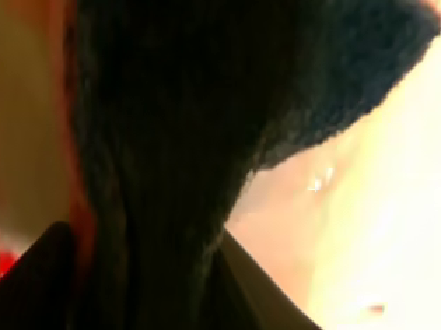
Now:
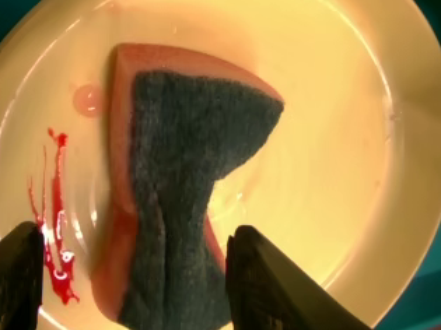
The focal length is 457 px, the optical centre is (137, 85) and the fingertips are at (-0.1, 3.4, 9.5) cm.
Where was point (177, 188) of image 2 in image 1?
[163, 180]
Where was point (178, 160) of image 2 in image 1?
[168, 115]
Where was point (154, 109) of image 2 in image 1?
out of view
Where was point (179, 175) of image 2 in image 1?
[169, 151]
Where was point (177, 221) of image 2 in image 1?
[150, 246]
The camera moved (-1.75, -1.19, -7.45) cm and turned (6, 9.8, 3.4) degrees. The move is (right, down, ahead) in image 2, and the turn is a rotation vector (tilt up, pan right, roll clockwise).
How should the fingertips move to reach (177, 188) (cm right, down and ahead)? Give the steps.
Match in image 1: (163, 180)
Lens distortion: small
Corrected for the turn = (163, 180) rotated by (-6, -9.8, -3.4) degrees = (91, 232)
Parallax in x = 91 - 177 = -86 px
Pixels from centre = 91 - 137 = -46 px
Depth = (focal length * move right - pixels from centre * move ahead) / parallax = (457 * (-1.75) - (-46) * (-7.45)) / (-86) = (-799.75 - 342.7) / (-86) = -1142.45 / (-86) = 13.3 cm
Right of the camera = (x - centre x) * depth / focal length = (177 - 137) * 13.3 / 457 = 1.2 cm
Down from the camera = (y - centre y) * depth / focal length = (188 - 85) * 13.3 / 457 = 3.0 cm
From the fingertips = (right, down, depth) - fingertips = (1.2, 3.0, 13.3) - (-0.1, 3.4, 9.5) = (1.3, -0.4, 3.8) cm
Is that point where the fingertips would close? no
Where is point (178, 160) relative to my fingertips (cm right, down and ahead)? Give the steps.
Match in image 1: (168, 115)
Lens distortion: small
Corrected for the turn = (168, 115) rotated by (-6, -9.8, -3.4) degrees = (93, 164)
Parallax in x = 93 - 178 = -85 px
Pixels from centre = 93 - 137 = -44 px
Depth = (focal length * move right - pixels from centre * move ahead) / parallax = (457 * (-1.75) - (-44) * (-7.45)) / (-85) = (-799.75 - 327.8) / (-85) = -1127.55 / (-85) = 13.3 cm
Right of the camera = (x - centre x) * depth / focal length = (178 - 137) * 13.3 / 457 = 1.2 cm
Down from the camera = (y - centre y) * depth / focal length = (160 - 85) * 13.3 / 457 = 2.2 cm
From the fingertips = (right, down, depth) - fingertips = (1.2, 2.2, 13.3) - (-0.1, 3.4, 9.5) = (1.3, -1.2, 3.8) cm
Is that point where the fingertips would close? no
